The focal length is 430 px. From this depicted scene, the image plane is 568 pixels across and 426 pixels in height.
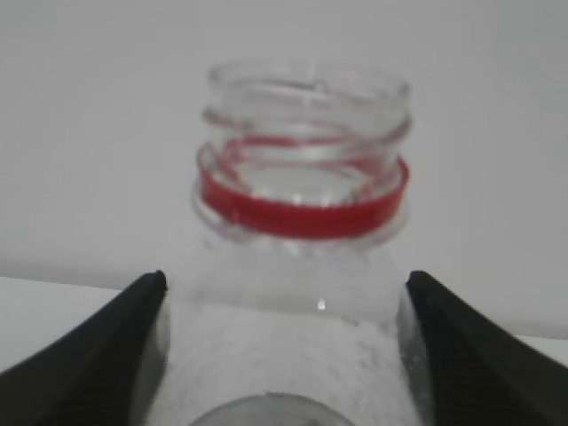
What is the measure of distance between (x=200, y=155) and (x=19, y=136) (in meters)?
0.14

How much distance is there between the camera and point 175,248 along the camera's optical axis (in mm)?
376

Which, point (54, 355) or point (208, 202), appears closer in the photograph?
point (54, 355)

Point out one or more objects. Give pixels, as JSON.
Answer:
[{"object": "red neck ring", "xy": [302, 209]}]

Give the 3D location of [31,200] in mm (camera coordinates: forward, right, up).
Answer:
(369, -214, -3)

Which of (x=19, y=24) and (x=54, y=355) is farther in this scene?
(x=19, y=24)

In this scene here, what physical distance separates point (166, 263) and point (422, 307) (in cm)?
31.5

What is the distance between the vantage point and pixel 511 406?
0.224 feet

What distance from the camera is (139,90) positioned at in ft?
1.04

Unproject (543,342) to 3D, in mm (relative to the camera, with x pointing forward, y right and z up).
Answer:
(344, 202, -114)

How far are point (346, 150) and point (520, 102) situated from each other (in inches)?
4.72

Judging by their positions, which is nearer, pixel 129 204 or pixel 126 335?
pixel 126 335

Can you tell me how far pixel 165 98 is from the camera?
31.8 cm

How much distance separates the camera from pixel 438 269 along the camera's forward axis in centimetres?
36.0

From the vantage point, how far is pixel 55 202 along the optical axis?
36.8 cm

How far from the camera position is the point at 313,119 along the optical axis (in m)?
0.32

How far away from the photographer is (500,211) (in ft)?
1.09

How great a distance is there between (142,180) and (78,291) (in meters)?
0.11
